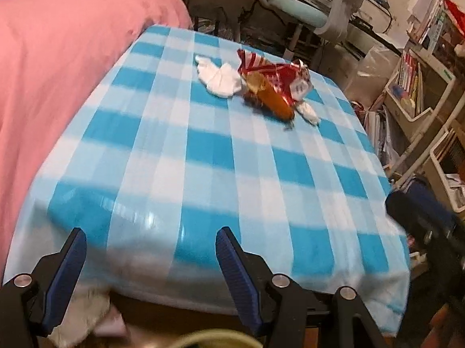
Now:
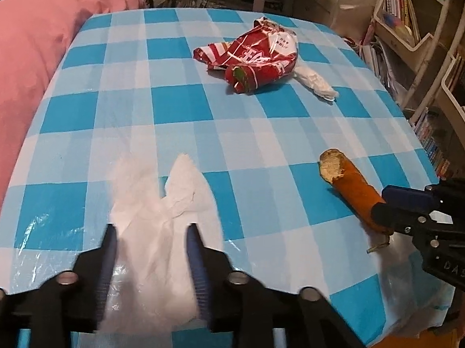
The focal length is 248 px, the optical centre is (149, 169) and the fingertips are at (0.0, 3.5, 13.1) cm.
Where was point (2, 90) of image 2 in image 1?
[87, 49]
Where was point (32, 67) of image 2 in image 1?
[109, 43]
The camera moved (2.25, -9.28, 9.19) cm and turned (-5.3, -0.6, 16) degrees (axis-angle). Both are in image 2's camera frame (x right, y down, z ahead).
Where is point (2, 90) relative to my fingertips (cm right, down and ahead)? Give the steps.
Match in image 1: (87, 49)
Lens distortion: too large to triangulate
Depth by eye ~ 23.7 cm
Right of the camera ~ -16.8 cm
Down from the camera ~ -9.0 cm
Offset = (right, down, depth) - fingertips = (-16.8, -9.0, 23.7) - (0.0, 3.5, 13.1) = (-16.8, -12.5, 10.6) cm
Between the fingers? no
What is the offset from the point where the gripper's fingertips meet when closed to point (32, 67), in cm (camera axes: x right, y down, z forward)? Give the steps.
Match in image 1: (109, 43)
Lens distortion: too large to triangulate
Depth by eye ~ 27.0 cm
Right of the camera ~ -14.9 cm
Down from the camera ~ -12.8 cm
Offset = (right, down, depth) - fingertips = (-14.9, -12.8, 27.0) - (0.0, 3.5, 13.1) = (-14.9, -16.3, 13.9) cm
Between the fingers? no
